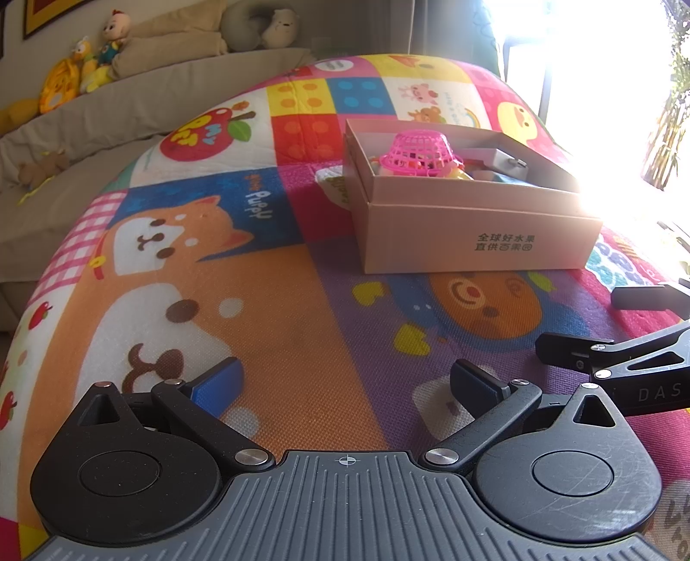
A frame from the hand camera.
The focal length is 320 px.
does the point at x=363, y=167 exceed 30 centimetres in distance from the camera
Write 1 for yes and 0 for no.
0
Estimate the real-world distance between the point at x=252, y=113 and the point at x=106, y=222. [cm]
25.9 centimetres
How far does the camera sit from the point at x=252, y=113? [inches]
16.1 inches
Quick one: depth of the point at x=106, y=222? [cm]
27.2 centimetres
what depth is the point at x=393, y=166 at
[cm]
28.2 centimetres
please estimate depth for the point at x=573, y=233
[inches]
7.9 inches
